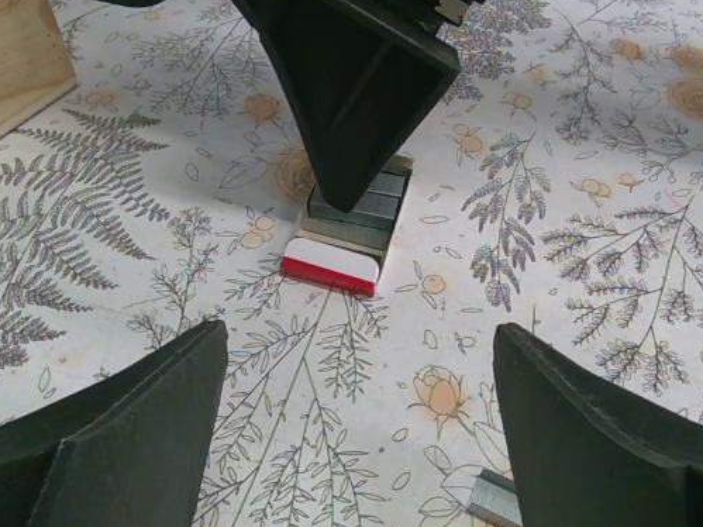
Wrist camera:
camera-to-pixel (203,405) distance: 5 inches
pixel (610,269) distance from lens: 10 inches
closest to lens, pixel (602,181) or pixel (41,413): pixel (41,413)
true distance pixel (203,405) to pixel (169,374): 1 inch
